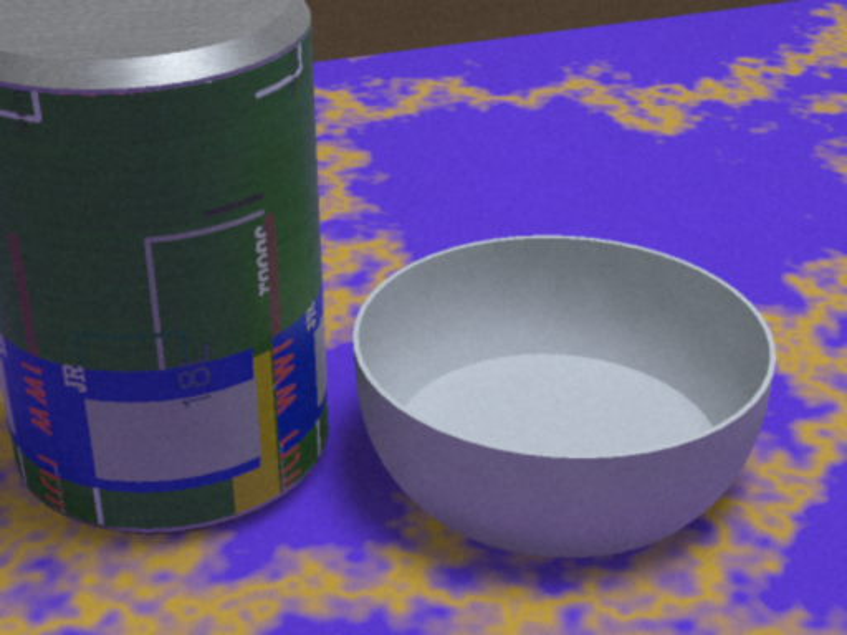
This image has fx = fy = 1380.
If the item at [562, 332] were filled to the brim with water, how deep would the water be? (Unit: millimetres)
31
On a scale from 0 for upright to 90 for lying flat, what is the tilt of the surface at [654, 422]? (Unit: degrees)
90
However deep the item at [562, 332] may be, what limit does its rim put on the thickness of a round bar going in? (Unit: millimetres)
93
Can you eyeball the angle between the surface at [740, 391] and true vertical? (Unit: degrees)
16
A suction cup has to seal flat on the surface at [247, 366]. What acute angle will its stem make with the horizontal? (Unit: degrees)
0
